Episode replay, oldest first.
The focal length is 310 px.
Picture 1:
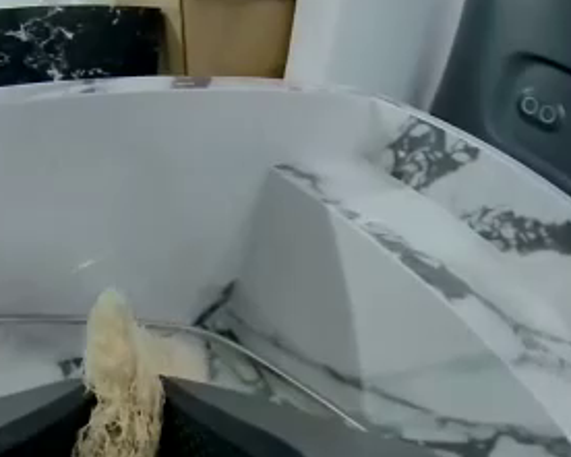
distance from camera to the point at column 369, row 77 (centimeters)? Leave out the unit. 60.8
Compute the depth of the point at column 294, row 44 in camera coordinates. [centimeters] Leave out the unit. 55.1
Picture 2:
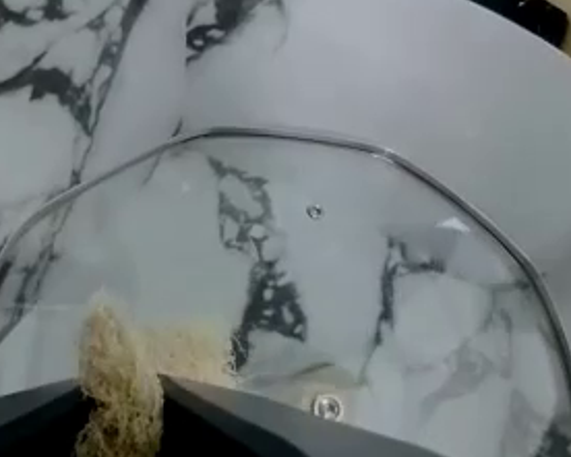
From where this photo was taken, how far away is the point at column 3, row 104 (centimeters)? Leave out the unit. 7.4
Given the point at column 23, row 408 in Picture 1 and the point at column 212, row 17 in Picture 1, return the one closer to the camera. point at column 23, row 408 in Picture 1
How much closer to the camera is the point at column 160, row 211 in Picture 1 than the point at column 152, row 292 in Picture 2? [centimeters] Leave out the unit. 3.0
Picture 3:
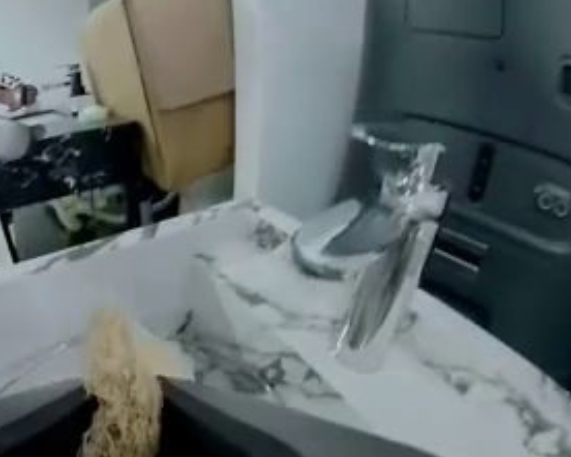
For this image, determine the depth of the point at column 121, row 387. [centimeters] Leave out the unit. 8.0
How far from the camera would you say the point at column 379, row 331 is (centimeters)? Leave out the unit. 24.4
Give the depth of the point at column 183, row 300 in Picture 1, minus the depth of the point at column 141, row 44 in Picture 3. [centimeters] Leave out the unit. -33.5
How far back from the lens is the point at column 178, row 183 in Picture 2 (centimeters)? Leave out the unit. 23.4
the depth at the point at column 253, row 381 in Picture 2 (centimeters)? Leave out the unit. 16.4
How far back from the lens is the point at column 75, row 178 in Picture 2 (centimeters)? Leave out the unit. 13.4
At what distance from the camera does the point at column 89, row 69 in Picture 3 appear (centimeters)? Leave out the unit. 77.8
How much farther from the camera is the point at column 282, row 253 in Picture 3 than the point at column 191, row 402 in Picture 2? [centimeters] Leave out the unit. 29.4
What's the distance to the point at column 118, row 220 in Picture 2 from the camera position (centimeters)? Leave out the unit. 19.2
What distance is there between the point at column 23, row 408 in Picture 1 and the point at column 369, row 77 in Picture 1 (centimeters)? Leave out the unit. 68.6
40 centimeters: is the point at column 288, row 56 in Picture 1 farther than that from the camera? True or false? true
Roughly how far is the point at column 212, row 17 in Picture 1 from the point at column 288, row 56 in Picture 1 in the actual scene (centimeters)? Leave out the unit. 16.2
